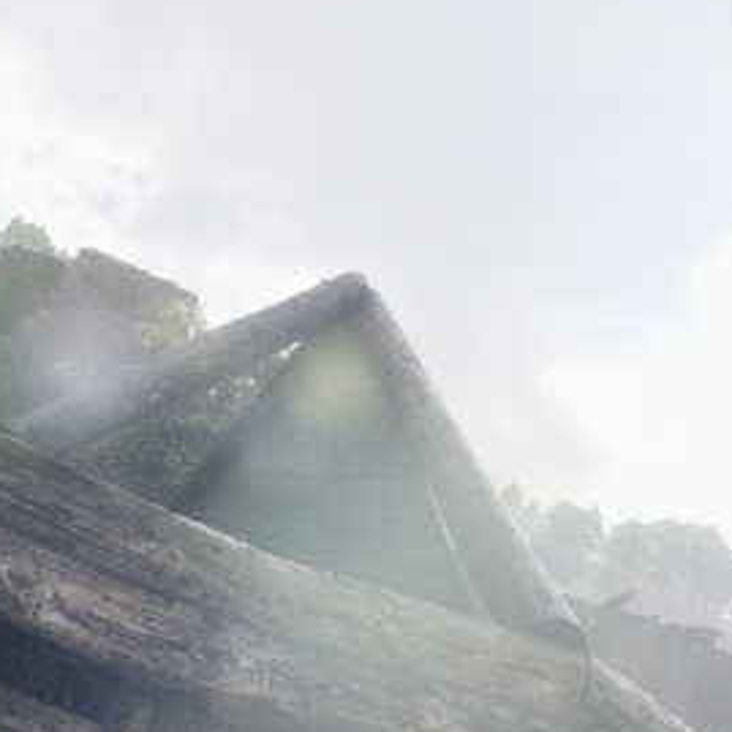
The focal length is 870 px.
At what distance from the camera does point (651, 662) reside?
30.3m

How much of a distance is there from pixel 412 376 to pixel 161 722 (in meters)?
4.31

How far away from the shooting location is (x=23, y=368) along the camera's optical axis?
25.4 meters

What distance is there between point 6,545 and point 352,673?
6.13 feet

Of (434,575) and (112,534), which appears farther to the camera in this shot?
(434,575)

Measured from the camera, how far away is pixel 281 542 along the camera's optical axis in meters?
8.84

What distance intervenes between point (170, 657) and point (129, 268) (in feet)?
81.4

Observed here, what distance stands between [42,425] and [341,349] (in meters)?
4.28

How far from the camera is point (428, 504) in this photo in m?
6.83

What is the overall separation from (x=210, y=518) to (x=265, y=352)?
3737mm

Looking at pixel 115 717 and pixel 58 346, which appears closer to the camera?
pixel 115 717

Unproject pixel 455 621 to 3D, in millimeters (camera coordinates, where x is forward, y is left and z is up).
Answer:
(4906, -452, -1420)

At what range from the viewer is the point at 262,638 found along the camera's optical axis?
14.1ft

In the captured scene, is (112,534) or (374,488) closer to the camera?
(112,534)

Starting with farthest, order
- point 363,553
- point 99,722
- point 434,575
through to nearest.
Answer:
point 363,553 > point 434,575 > point 99,722

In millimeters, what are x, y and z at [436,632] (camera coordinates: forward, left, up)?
(4832, -345, -1463)

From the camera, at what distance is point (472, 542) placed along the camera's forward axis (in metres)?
5.94

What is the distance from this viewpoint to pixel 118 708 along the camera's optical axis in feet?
13.0

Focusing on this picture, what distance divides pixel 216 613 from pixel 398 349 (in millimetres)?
4418

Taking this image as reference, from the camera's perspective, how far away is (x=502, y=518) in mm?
5995

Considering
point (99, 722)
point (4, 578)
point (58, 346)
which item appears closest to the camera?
point (4, 578)

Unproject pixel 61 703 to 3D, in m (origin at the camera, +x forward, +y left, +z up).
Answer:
(3.86, 1.43, -1.59)

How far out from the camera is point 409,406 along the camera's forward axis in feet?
24.5
